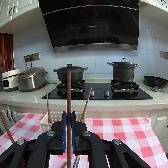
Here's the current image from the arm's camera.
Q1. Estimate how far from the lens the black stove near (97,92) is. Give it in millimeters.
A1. About 717 mm.

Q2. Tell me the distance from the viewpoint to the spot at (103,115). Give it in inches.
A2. About 21.5 in.

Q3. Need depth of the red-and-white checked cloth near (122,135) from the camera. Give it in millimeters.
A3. About 394 mm.

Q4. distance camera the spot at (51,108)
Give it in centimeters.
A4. About 56.0 cm.

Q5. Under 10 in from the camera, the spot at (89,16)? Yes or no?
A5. No.

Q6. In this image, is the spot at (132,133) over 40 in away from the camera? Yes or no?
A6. No.

